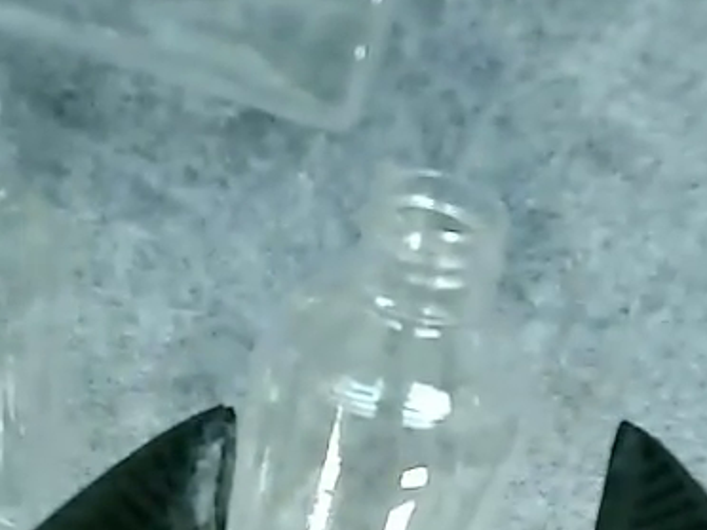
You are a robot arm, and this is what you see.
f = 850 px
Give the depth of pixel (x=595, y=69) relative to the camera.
It's about 125 mm away.
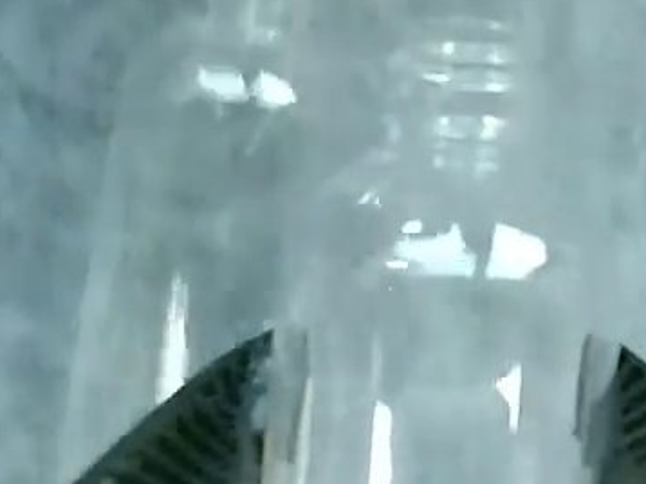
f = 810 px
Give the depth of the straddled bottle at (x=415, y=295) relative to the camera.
It's about 180 mm away.
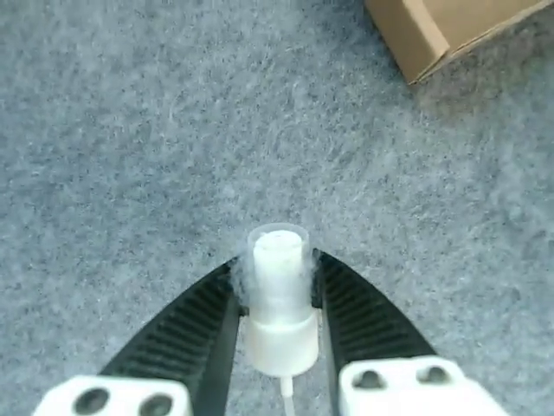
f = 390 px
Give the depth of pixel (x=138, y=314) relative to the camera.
It's about 199 mm away.
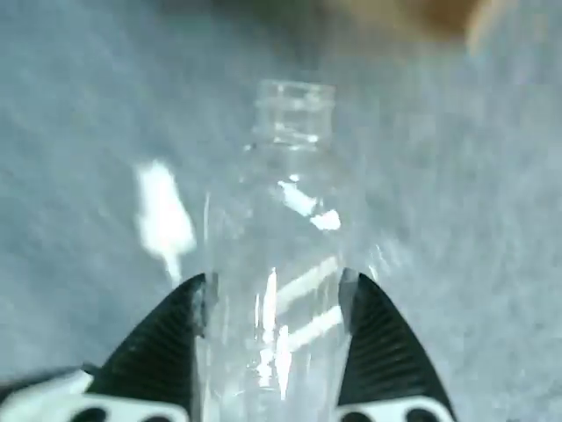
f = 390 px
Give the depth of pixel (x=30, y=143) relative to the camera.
It's about 183 mm away.
